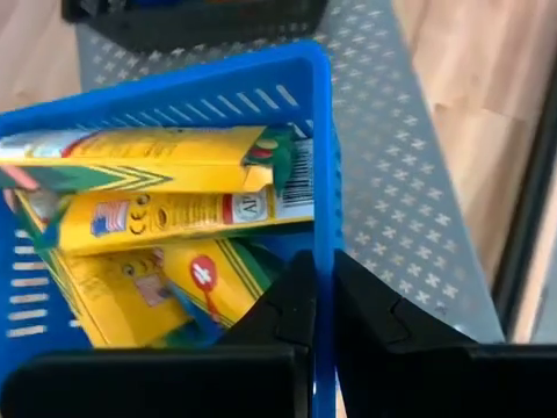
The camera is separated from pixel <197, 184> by five inches.
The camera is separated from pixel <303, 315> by three inches.
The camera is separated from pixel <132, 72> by ten inches.
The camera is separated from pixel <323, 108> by four inches.
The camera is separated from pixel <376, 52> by ten inches.
